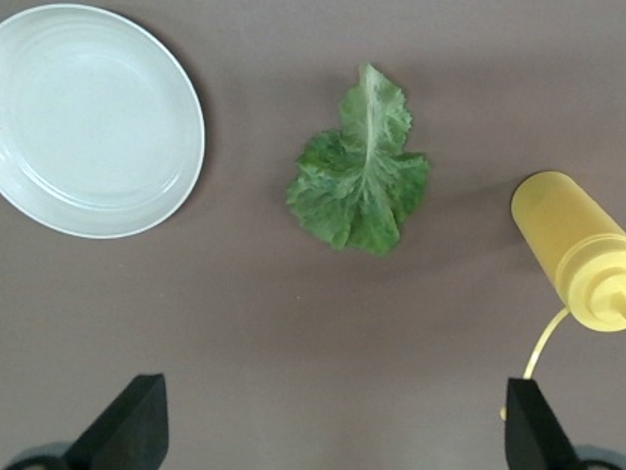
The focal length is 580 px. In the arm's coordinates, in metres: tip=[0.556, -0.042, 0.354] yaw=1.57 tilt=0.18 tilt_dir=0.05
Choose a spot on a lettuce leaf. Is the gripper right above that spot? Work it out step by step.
Lettuce leaf: pixel (358, 184)
Spot straight below the gripper: (359, 134)
Gap right in the image ≈ -0.002 m
Gap up in the image ≈ -0.044 m
Image right, in the arm's axes = (cos(yaw), sin(yaw)) = (cos(1.57), sin(1.57)) = (0.001, 1.000)
Image up, in the arm's axes = (-sin(yaw), cos(yaw)) = (-1.000, 0.001)
Move = gap right × image right + gap up × image up = -0.002 × (0.001, 1.000) + (-0.044) × (-1.000, 0.001) = (0.044, -0.002) m
Target = tip + move = (0.556, -0.042) + (0.044, -0.002) = (0.600, -0.044) m
Length of the move = √(0.044² + (-0.002)²) = 0.044 m
Lined up (within 0.02 m)? 0.044 ≥ 0.02, so no
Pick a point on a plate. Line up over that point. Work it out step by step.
Plate: pixel (84, 121)
Spot straight below the gripper: (359, 134)
Gap right in the image ≈ -0.236 m
Gap up in the image ≈ 0.014 m
Image right, in the arm's axes = (cos(yaw), sin(yaw)) = (cos(1.57), sin(1.57)) = (0.001, 1.000)
Image up, in the arm's axes = (-sin(yaw), cos(yaw)) = (-1.000, 0.001)
Move = gap right × image right + gap up × image up = -0.236 × (0.001, 1.000) + 0.014 × (-1.000, 0.001) = (-0.014, -0.236) m
Target = tip + move = (0.556, -0.042) + (-0.014, -0.236) = (0.542, -0.278) m
Length of the move = √((-0.014)² + (-0.236)²) = 0.236 m
Lined up to begin with (within 0.02 m)? 0.236 ≥ 0.02, so no
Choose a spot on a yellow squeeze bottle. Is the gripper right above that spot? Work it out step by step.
Yellow squeeze bottle: pixel (604, 278)
Spot straight below the gripper: (359, 134)
Gap right in the image ≈ 0.157 m
Gap up in the image ≈ -0.062 m
Image right, in the arm's axes = (cos(yaw), sin(yaw)) = (cos(1.57), sin(1.57)) = (0.001, 1.000)
Image up, in the arm's axes = (-sin(yaw), cos(yaw)) = (-1.000, 0.001)
Move = gap right × image right + gap up × image up = 0.157 × (0.001, 1.000) + (-0.062) × (-1.000, 0.001) = (0.062, 0.157) m
Target = tip + move = (0.556, -0.042) + (0.062, 0.157) = (0.618, 0.115) m
Length of the move = √(0.062² + 0.157²) = 0.169 m
Lined up (within 0.02 m)? 0.169 ≥ 0.02, so no
